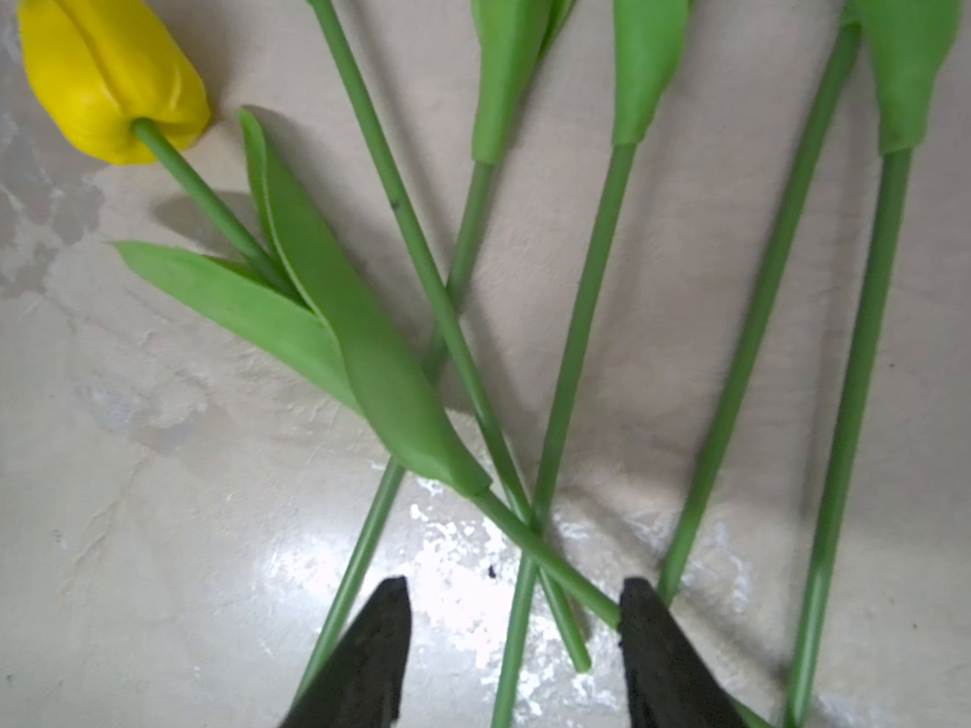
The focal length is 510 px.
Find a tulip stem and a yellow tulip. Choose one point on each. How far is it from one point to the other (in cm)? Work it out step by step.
Tulip stem: pixel (444, 316), depth ≈ 13.2 cm
Yellow tulip: pixel (110, 69), depth ≈ 11.9 cm
Difference across the image ≈ 9.5 cm
Depth difference = 13.2 − 11.9 = 1.3 cm
Straight-line distance = √(difference across the image² + depth difference²) = √(9.5² + 1.3²) = 9.6 cm
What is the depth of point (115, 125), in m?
0.124
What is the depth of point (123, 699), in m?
0.163
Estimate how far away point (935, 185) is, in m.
0.117
